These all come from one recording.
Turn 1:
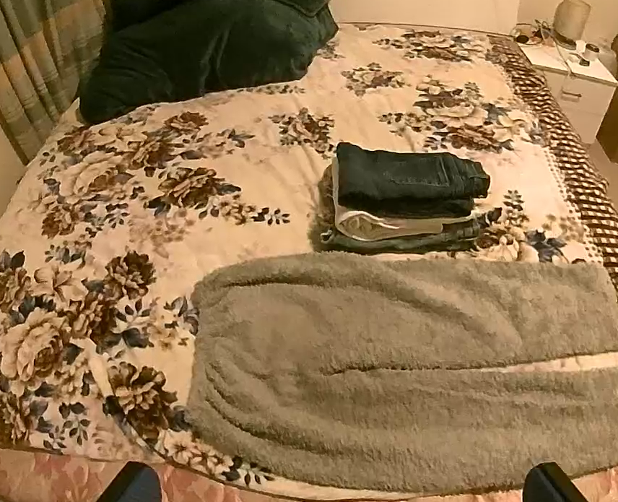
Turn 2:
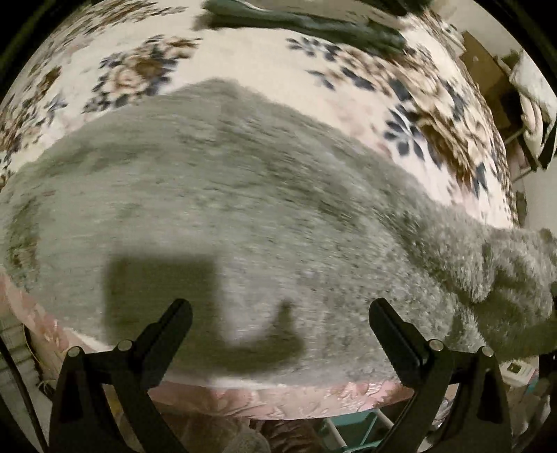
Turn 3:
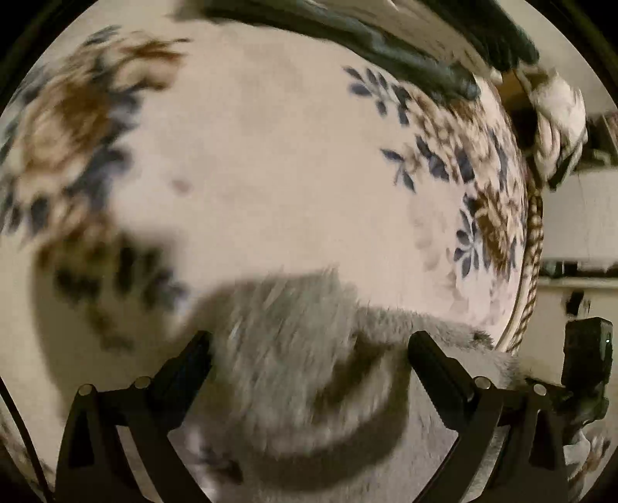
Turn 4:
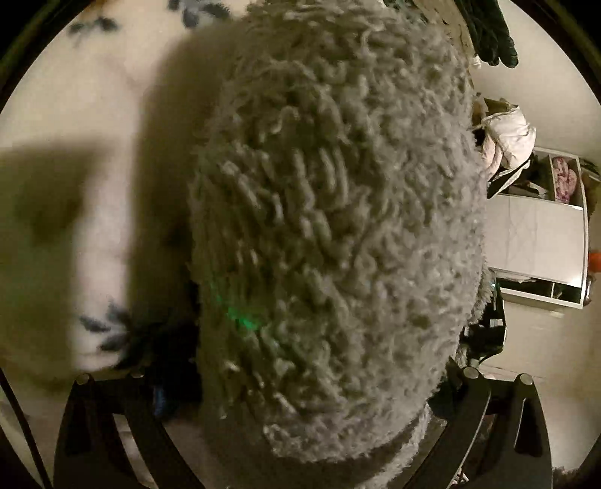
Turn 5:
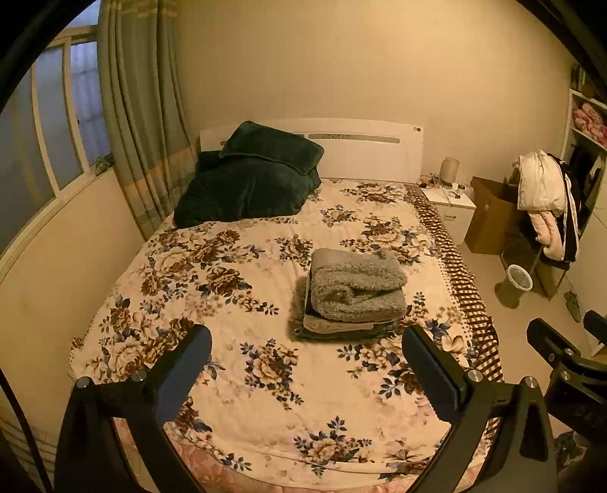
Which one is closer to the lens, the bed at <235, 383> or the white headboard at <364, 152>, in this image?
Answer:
The bed.
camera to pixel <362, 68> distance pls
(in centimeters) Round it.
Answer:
118 cm.
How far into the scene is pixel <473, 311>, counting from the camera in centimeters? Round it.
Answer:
69 cm.
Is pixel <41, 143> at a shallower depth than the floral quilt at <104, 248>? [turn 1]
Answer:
No.
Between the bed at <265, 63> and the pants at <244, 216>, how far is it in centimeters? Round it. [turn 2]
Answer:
20 cm.
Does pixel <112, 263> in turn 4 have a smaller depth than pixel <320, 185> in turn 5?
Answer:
Yes.
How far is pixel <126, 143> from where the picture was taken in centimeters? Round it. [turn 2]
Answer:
16 cm.
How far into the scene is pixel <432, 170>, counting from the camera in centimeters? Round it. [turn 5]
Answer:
159 cm.
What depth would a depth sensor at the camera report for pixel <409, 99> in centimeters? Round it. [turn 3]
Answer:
18 cm.
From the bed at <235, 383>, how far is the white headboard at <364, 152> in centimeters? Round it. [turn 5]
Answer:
160 cm.
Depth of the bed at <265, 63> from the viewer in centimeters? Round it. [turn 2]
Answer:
20 cm.
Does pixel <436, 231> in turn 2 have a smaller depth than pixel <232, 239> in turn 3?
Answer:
No.
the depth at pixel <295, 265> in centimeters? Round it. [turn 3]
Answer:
13 cm.
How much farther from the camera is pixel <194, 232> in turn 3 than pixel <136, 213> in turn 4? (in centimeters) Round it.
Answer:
5 cm.
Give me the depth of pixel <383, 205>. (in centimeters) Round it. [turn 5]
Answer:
130 cm.
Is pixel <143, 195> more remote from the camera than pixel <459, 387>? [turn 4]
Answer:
No.
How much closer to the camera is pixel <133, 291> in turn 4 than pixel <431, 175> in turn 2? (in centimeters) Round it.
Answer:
16 cm.
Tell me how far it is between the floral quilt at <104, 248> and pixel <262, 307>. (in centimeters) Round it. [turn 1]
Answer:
42 cm.
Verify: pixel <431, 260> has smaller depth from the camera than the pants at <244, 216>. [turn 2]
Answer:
No.
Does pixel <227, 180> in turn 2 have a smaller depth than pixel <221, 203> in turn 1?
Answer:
Yes.
